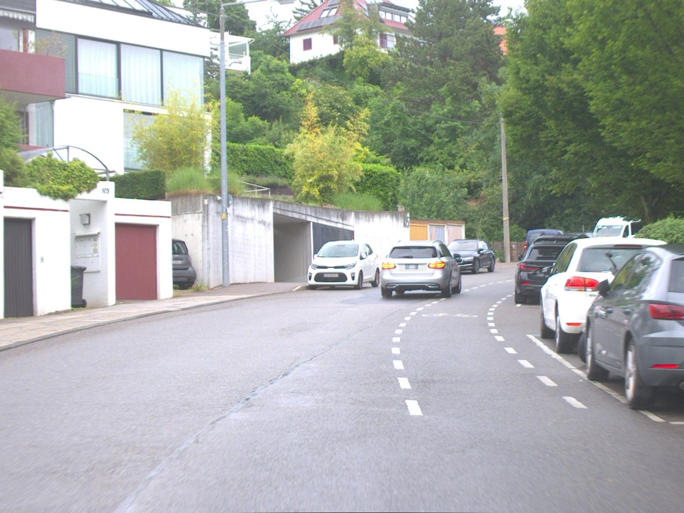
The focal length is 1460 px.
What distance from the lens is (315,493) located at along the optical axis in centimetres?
864

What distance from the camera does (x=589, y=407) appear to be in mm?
13029

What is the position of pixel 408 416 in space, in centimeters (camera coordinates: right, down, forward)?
(55, 133, 1226)

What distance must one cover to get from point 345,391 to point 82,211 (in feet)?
62.4

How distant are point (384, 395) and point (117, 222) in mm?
21936

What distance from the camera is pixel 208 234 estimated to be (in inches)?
1740

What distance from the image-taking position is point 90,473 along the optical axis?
30.5 ft

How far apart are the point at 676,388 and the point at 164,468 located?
460 centimetres

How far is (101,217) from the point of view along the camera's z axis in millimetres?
35099

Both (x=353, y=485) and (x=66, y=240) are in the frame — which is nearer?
(x=353, y=485)

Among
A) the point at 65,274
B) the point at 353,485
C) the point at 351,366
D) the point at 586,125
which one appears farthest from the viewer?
the point at 586,125

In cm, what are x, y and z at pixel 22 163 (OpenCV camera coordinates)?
(-683, -198, 3140)

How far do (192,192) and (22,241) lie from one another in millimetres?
14764

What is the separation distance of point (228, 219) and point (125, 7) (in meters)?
22.6

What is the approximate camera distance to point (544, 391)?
14285mm

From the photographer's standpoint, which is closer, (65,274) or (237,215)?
(65,274)

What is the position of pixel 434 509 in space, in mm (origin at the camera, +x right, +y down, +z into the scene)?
(514, 1402, 8181)

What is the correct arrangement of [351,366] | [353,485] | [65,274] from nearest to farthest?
[353,485]
[351,366]
[65,274]

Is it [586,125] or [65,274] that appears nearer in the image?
[65,274]

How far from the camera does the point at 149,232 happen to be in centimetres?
3955

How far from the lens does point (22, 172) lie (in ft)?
104

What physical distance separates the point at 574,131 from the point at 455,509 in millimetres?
31107

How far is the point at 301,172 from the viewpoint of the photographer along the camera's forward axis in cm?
6916
